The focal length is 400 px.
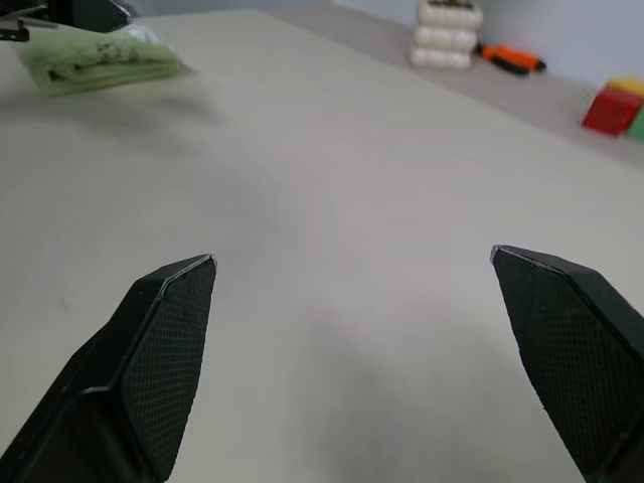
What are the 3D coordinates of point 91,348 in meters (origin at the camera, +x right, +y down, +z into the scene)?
(-0.035, 0.017, 0.061)

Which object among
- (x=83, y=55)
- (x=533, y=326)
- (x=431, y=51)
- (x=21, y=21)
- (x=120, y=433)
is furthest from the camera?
(x=431, y=51)

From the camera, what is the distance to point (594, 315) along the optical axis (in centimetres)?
6.5

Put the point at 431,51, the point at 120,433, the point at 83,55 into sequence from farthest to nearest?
the point at 431,51, the point at 83,55, the point at 120,433

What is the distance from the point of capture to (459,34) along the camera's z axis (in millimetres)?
543

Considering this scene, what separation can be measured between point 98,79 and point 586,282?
0.513m

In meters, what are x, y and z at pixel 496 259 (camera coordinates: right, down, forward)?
(0.045, 0.005, 0.101)

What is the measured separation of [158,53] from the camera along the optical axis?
46.7 centimetres

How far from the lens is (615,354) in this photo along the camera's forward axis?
0.061 meters

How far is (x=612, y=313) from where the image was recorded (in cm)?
6.4

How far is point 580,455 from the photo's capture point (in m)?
0.068

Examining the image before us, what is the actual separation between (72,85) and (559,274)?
1.667 feet

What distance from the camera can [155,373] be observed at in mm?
65

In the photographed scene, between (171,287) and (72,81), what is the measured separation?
0.468 m

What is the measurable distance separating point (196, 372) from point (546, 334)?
7.2 cm

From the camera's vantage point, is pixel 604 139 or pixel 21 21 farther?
pixel 604 139

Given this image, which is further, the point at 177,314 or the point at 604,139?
the point at 604,139

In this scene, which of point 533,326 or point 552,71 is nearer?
point 533,326

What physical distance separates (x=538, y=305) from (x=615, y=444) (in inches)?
1.07

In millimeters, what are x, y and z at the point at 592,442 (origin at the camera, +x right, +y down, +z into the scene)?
(45, 34, 65)

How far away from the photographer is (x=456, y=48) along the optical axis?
0.555m

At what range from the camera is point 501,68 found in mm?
592

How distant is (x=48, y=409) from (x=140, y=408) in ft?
0.039
